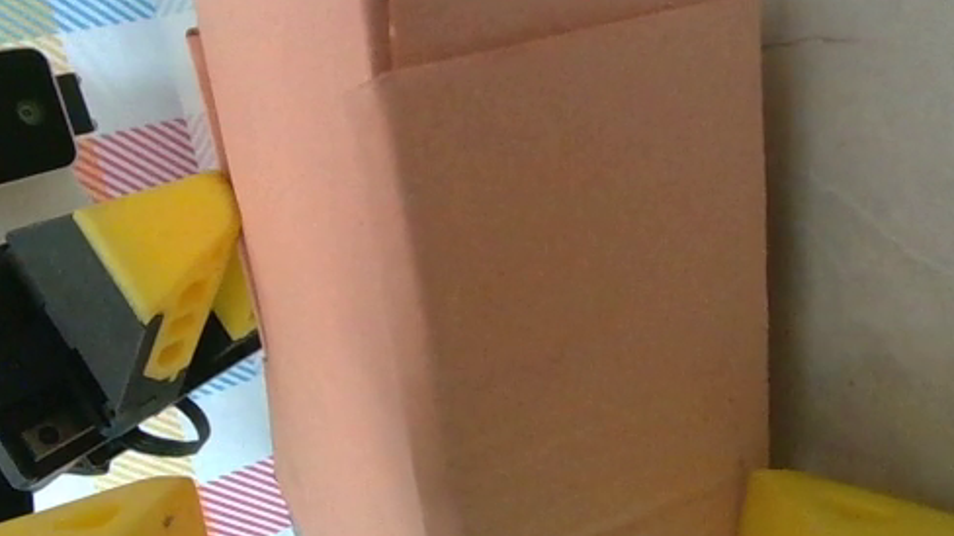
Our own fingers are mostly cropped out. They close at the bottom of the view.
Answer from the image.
Prompt: Gripper-to-box at <524, 300> alignment offset, please. In mm, please.
Response: right 5; up 32

Prompt: Guess how far the box at <524, 300> is from the lens. In mm, please. Digits only.
Response: 76

